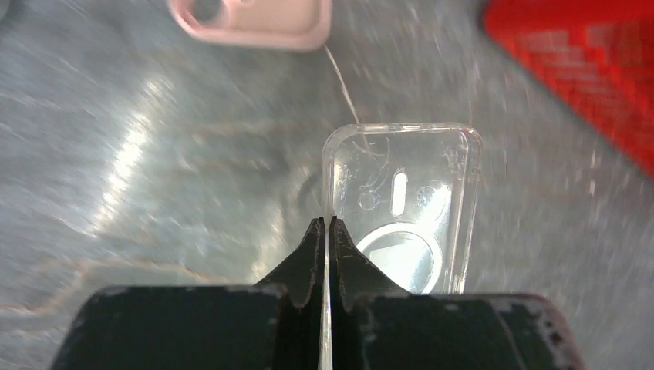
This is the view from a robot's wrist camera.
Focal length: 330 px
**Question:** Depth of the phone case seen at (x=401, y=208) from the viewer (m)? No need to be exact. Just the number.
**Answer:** 0.23

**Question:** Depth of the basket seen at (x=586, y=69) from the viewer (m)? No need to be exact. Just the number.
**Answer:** 0.19

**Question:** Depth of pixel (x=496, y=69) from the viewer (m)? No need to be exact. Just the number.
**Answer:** 0.22

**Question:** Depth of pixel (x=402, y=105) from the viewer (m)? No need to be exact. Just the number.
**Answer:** 0.21

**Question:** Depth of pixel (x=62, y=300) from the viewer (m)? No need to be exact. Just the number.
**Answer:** 0.18

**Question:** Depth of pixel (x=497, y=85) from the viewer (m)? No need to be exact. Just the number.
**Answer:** 0.23

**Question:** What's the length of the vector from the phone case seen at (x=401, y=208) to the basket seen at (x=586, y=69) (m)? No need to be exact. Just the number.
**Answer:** 0.14

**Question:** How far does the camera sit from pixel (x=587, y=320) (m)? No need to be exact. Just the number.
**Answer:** 0.33

